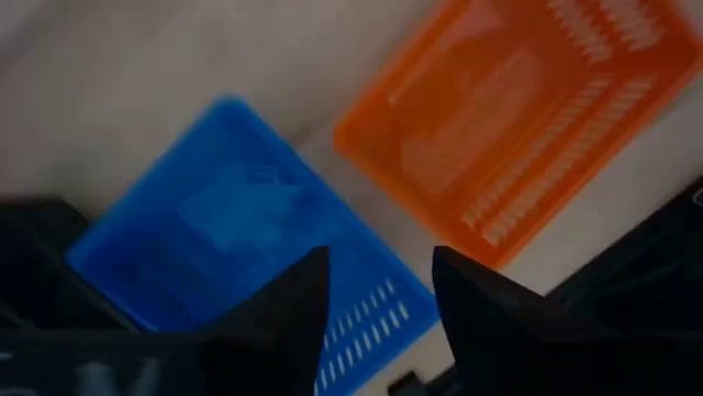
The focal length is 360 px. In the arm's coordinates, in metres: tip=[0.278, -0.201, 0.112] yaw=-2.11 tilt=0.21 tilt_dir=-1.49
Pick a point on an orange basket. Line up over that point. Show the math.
Orange basket: pixel (528, 121)
Going straight down, the gripper lands at: (353, 211)
Gap right in the picture ~ 0.121 m
Gap up in the picture ~ 0.041 m
Picture right, in the arm's axes = (cos(yaw), sin(yaw)) = (cos(-2.11), sin(-2.11)) = (-0.513, -0.858)
Picture up, in the arm's axes = (-sin(yaw), cos(yaw)) = (0.858, -0.513)
Move = gap right * picture right + gap up * picture up = 0.121 * (-0.513, -0.858) + 0.041 * (0.858, -0.513) = (-0.027, -0.125) m
Target = tip + move = (0.278, -0.201) + (-0.027, -0.125) = (0.251, -0.326) m
Distance to move = sqrt((-0.027)**2 + (-0.125)**2) = 0.128 m
Lined up to begin with (within 0.02 m)? 0.128 >= 0.02, so no
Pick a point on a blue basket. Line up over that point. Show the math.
Blue basket: pixel (242, 243)
Going straight down, the gripper lands at: (353, 211)
Gap right in the picture ~ -0.062 m
Gap up in the picture ~ -0.033 m
Picture right, in the arm's axes = (cos(yaw), sin(yaw)) = (cos(-2.11), sin(-2.11)) = (-0.513, -0.858)
Picture up, in the arm's axes = (-sin(yaw), cos(yaw)) = (0.858, -0.513)
Move = gap right * picture right + gap up * picture up = -0.062 * (-0.513, -0.858) + (-0.033) * (0.858, -0.513) = (0.003, 0.070) m
Target = tip + move = (0.278, -0.201) + (0.003, 0.070) = (0.281, -0.131) m
Distance to move = sqrt(0.003**2 + 0.070**2) = 0.070 m
Lined up to begin with (within 0.02 m)? 0.070 >= 0.02, so no
